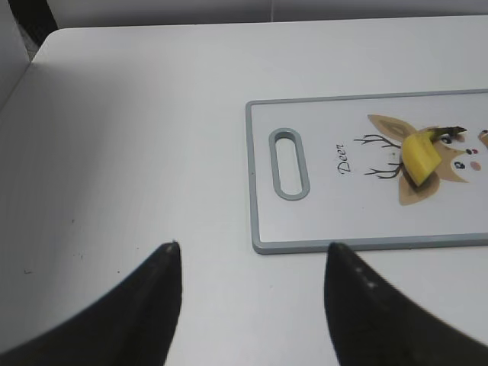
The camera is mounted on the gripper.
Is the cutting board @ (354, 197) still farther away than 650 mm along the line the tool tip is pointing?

No

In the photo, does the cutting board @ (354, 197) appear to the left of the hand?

No

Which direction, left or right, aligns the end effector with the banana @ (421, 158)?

Right

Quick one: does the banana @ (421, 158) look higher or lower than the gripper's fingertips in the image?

Higher

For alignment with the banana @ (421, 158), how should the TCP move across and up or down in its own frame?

Right: 18.3 cm, then down: 5.6 cm

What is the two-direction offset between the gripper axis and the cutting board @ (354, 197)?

Right: 11.5 cm, then down: 9.9 cm

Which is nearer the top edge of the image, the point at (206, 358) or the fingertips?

The fingertips

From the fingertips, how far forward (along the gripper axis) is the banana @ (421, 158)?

~28.3 cm

